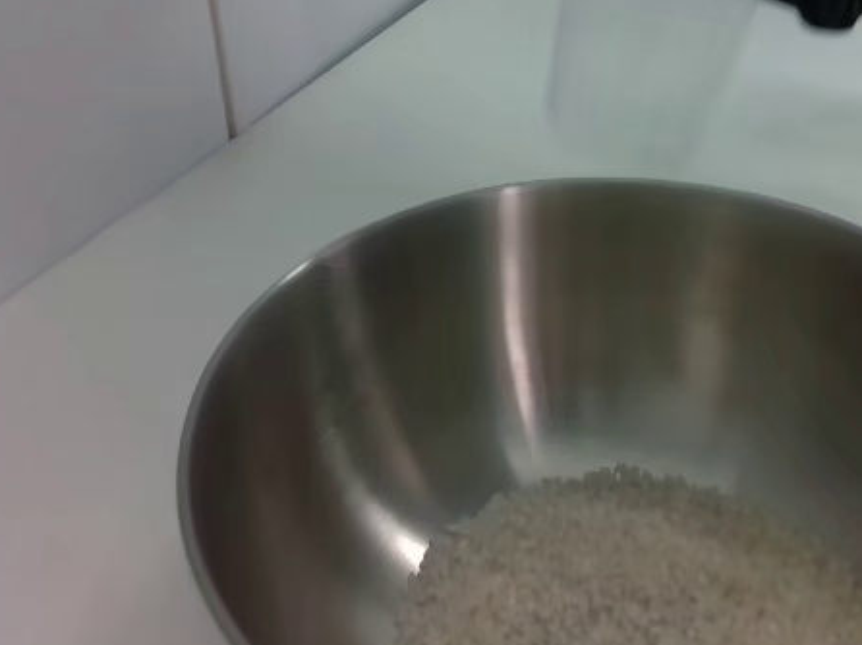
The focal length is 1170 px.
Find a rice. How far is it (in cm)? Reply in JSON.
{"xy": [656, 584], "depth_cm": 34.9}
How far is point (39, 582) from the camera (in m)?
0.36
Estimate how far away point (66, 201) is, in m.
0.49
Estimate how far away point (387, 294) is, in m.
0.36
